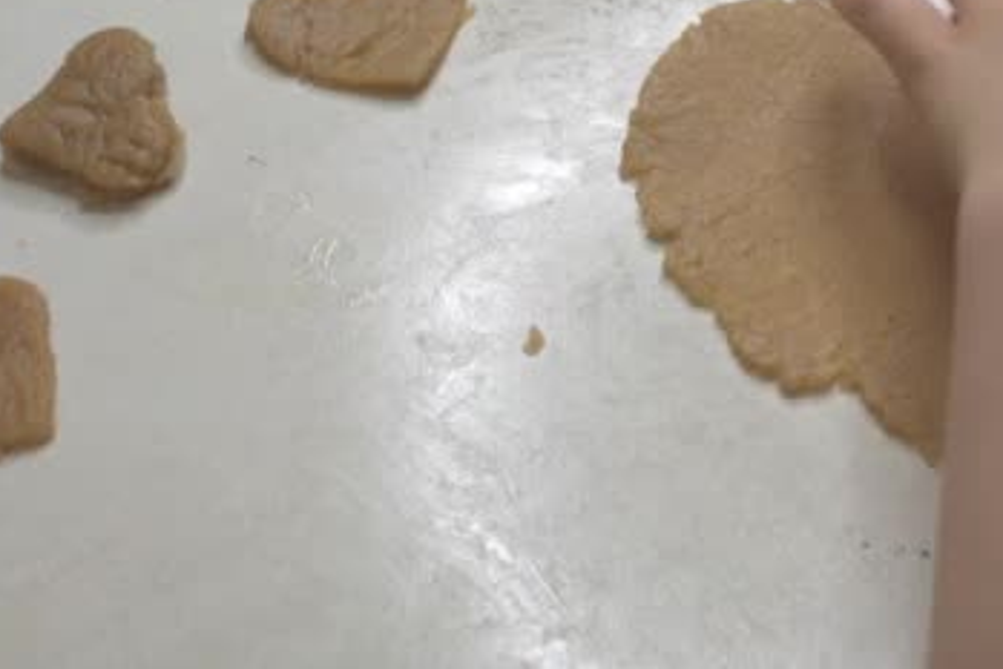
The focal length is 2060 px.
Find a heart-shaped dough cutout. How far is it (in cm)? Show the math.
Location: (366, 24)
Edges: (254, 41), (469, 7)
Span in the image = sqrt((469 - 254)^2 + (41 - 7)^2) = 218 px
Real span: about 6.0 cm
Distance = focal length * real span / span in the image = 2060 * 6.0 / 218 = 56.7 cm
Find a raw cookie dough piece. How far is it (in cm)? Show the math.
Location: (800, 205)
Edges: (702, 15), (932, 457)
Span in the image = sqrt((932 - 702)^2 + (457 - 15)^2) = 498 px
Real span: about 12.8 cm
Distance = focal length * real span / span in the image = 2060 * 12.8 / 498 = 52.9 cm
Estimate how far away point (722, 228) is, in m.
0.529
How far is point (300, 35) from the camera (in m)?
0.563
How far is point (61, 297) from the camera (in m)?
0.524
